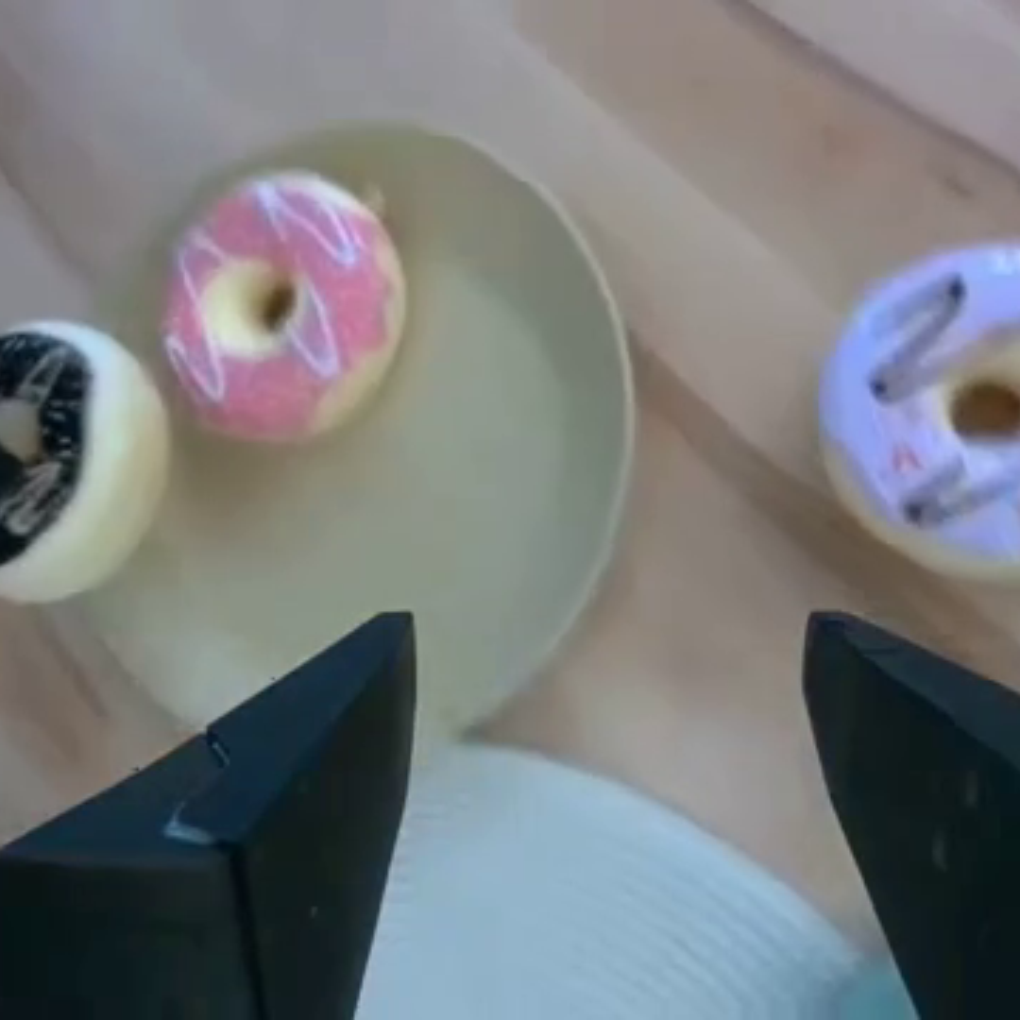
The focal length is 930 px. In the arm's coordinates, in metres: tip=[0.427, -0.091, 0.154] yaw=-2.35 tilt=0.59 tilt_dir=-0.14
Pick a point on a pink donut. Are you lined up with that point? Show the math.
Pink donut: at (284, 296)
Where the gripper would land: (789, 627)
Gap right in the image ≈ -0.144 m
Gap up in the image ≈ 0.099 m
Image right, in the arm's axes = (cos(yaw), sin(yaw)) = (cos(-2.35), sin(-2.35)) = (-0.703, -0.711)
Image up, in the arm's axes = (-sin(yaw), cos(yaw)) = (0.711, -0.703)
Move = gap right × image right + gap up × image up = -0.144 × (-0.703, -0.711) + 0.099 × (0.711, -0.703) = (0.172, 0.033) m
New position = tip + move = (0.427, -0.091) + (0.172, 0.033) = (0.599, -0.058) m
Length of the move = √(0.172² + 0.033²) = 0.175 m
Lined up (within 0.02 m)? 0.175 ≥ 0.02, so no
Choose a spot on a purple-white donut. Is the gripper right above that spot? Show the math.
Purple-white donut: at (1001, 400)
Where the gripper would land: (789, 627)
Gap right in the image ≈ 0.054 m
Gap up in the image ≈ 0.058 m
Image right, in the arm's axes = (cos(yaw), sin(yaw)) = (cos(-2.35), sin(-2.35)) = (-0.703, -0.711)
Image up, in the arm's axes = (-sin(yaw), cos(yaw)) = (0.711, -0.703)
Move = gap right × image right + gap up × image up = 0.054 × (-0.703, -0.711) + 0.058 × (0.711, -0.703) = (0.003, -0.079) m
New position = tip + move = (0.427, -0.091) + (0.003, -0.079) = (0.430, -0.170) m
Length of the move = √(0.003² + (-0.079)²) = 0.079 m
Lined up (within 0.02 m)? 0.079 ≥ 0.02, so no
